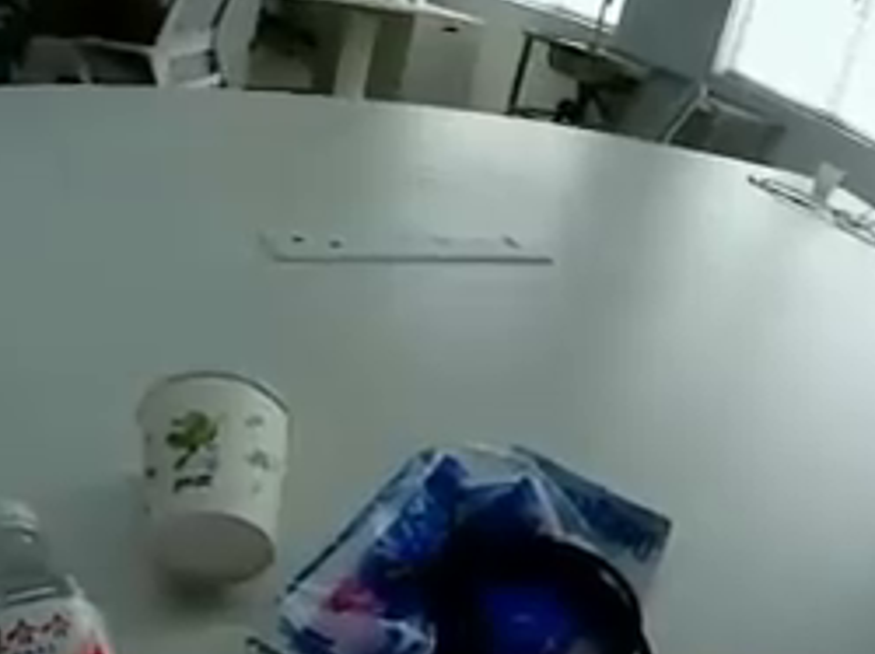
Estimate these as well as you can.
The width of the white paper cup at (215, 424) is 2 inches.
